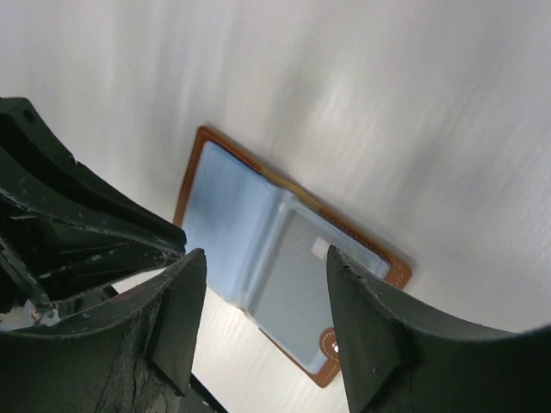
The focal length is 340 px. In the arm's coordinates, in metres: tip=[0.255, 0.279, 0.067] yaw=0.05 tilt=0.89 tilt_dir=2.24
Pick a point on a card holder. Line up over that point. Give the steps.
Card holder: pixel (264, 232)
Spot straight below the gripper: (316, 233)
Gap right in the picture ≈ -0.034 m
Gap up in the picture ≈ -0.005 m
Picture right, in the arm's axes = (cos(yaw), sin(yaw)) = (cos(0.05), sin(0.05)) = (0.999, 0.050)
Picture up, in the arm's axes = (-sin(yaw), cos(yaw)) = (-0.050, 0.999)
Move = gap right * picture right + gap up * picture up = -0.034 * (0.999, 0.050) + (-0.005) * (-0.050, 0.999) = (-0.034, -0.007) m
New position = tip + move = (0.255, 0.279) + (-0.034, -0.007) = (0.221, 0.272) m
Length of the move = sqrt((-0.034)^2 + (-0.007)^2) = 0.035 m
Lined up to begin with (within 0.02 m)? 0.035 >= 0.02, so no
